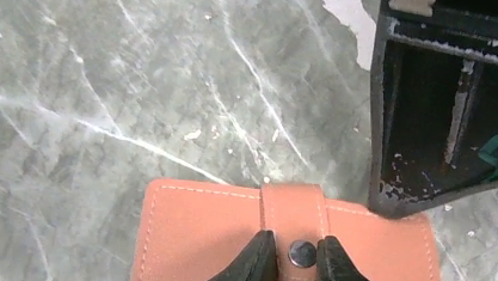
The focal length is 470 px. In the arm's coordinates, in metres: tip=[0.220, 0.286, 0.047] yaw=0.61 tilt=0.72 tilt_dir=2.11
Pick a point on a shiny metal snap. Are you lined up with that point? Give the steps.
Shiny metal snap: at (302, 254)
Spot straight below the gripper: (305, 235)
Offset right in the image ≈ -0.001 m
Offset up in the image ≈ -0.005 m
Image right, in the arm's axes = (cos(yaw), sin(yaw)) = (cos(0.61), sin(0.61)) = (0.820, 0.573)
Image up, in the arm's axes = (-sin(yaw), cos(yaw)) = (-0.573, 0.820)
Move = offset right × image right + offset up × image up = -0.001 × (0.820, 0.573) + (-0.005) × (-0.573, 0.820) = (0.002, -0.005) m
New position = tip + move = (0.220, 0.286) + (0.002, -0.005) = (0.222, 0.281) m
Length of the move = √(0.002² + (-0.005)²) = 0.005 m
Lined up (within 0.02 m)? 0.005 < 0.02, so yes
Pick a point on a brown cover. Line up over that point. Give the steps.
Brown cover: at (196, 225)
Spot straight below the gripper: (305, 235)
Offset right in the image ≈ -0.036 m
Offset up in the image ≈ 0.002 m
Image right, in the arm's axes = (cos(yaw), sin(yaw)) = (cos(0.61), sin(0.61)) = (0.820, 0.573)
Image up, in the arm's axes = (-sin(yaw), cos(yaw)) = (-0.573, 0.820)
Move = offset right × image right + offset up × image up = -0.036 × (0.820, 0.573) + 0.002 × (-0.573, 0.820) = (-0.031, -0.019) m
New position = tip + move = (0.220, 0.286) + (-0.031, -0.019) = (0.189, 0.267) m
Length of the move = √((-0.031)² + (-0.019)²) = 0.036 m
Lined up to begin with (within 0.02 m)? 0.036 ≥ 0.02, so no
